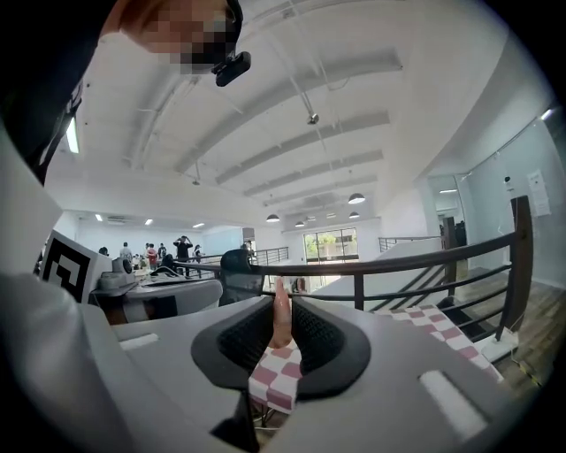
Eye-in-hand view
- What distance separates the spot at (255, 128) from the camera? Measure in metres.
- ~2.50 m
- Report the depth value at the pink shrimp at (279, 312). Measure in metres.
- ~0.10 m
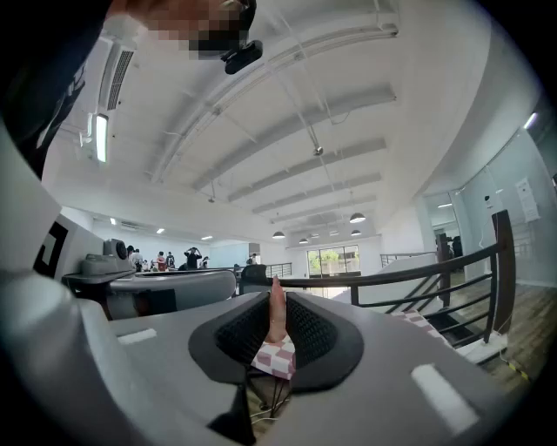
- What distance separates the spot at (320, 230) from the camera? Measure in metres.
- ~6.44 m
- Report the depth value at the thin pink shrimp at (276, 316). Measure in metres.
- ~0.10 m
